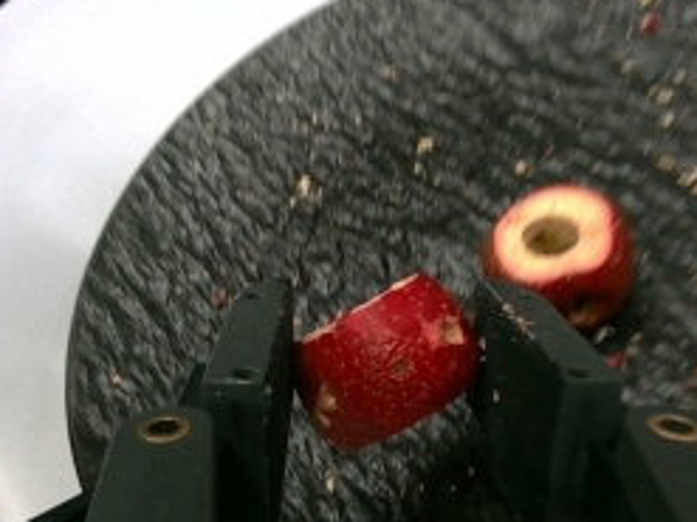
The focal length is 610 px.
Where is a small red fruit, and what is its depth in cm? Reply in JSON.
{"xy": [385, 362], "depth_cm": 9.5}
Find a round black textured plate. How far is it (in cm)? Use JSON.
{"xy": [478, 83], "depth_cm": 17.7}
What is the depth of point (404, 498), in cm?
12.3
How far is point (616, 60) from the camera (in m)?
0.158
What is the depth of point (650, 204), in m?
0.137
